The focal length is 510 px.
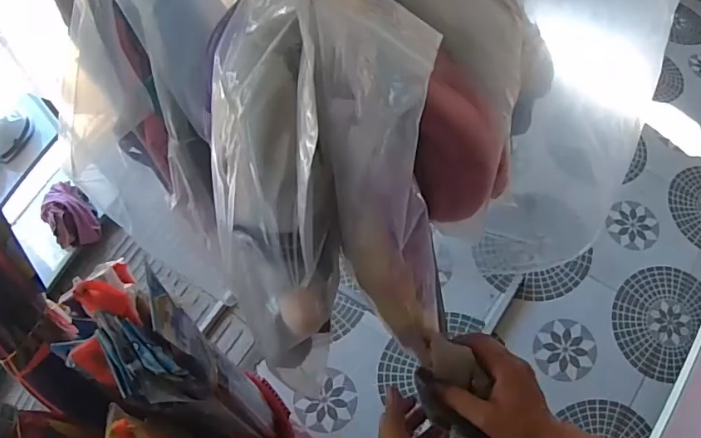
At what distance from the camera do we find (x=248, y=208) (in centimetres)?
41.0

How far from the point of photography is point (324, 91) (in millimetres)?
351

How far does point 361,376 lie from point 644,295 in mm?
890

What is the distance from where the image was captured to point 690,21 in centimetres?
197.5

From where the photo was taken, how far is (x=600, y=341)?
1.295 metres

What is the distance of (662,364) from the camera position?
1.209 meters

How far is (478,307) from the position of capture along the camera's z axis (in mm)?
1415

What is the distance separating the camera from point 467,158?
489 millimetres

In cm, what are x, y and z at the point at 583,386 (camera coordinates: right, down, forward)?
(62.6, 45.8, 122.9)

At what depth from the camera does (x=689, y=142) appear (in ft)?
5.173

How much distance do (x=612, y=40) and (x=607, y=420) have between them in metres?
0.987

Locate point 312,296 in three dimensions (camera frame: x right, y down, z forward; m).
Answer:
(-0.033, 0.063, 0.421)

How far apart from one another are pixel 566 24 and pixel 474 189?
0.680m

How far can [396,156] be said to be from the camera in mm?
321

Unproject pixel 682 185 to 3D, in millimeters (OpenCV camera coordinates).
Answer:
(1148, -145, 1511)
